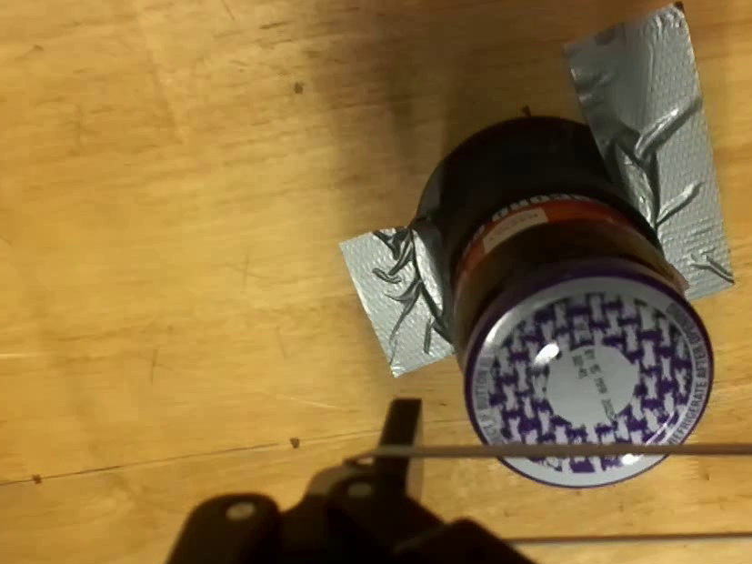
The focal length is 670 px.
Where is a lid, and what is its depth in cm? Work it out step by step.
Location: (587, 360)
Endpoints: (468, 352), (711, 352)
Apparent size = 711 - 468 = 243 px
Real size ≈ 5.8 cm
Depth = focal length * real size / apparent size = 670 * 5.8 / 243 = 16.0 cm
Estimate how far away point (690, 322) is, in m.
0.157
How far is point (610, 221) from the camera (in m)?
0.184
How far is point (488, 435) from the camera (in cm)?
16.9
